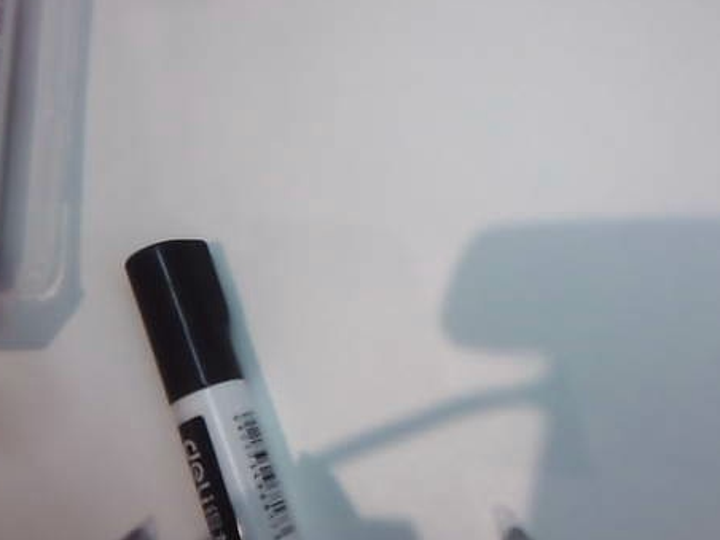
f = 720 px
Estimate the distance between the camera and point x=457, y=391.
approximately 139 mm
From the camera, how far is point x=432, y=276?
approximately 144 mm
Roughly how far is point x=432, y=276 from point x=188, y=367 in the actual scene?
approximately 50 mm
Depth reading at point x=188, y=367?
approximately 139 mm
